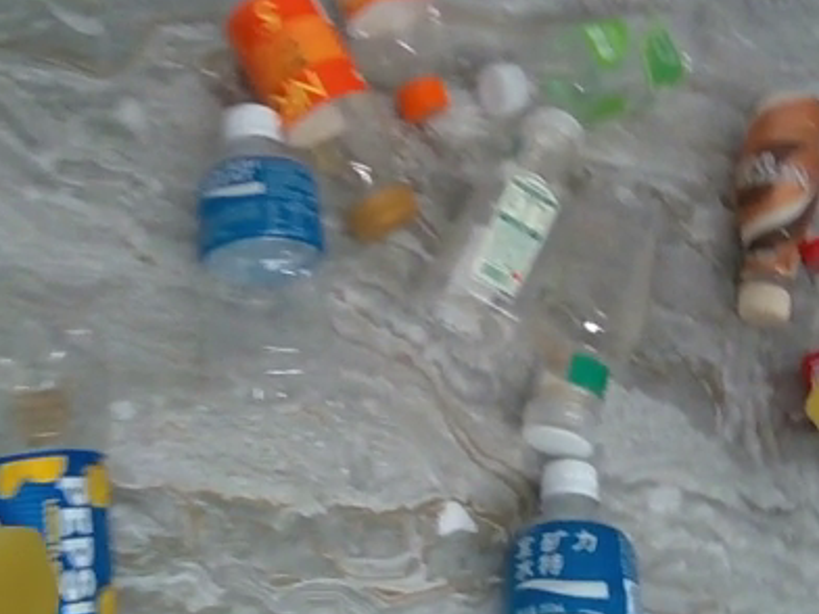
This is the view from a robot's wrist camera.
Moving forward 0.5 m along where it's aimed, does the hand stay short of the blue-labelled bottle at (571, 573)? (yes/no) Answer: No
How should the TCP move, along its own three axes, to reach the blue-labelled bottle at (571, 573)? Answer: Right 0.058 m, down 0.225 m, forward 0.217 m
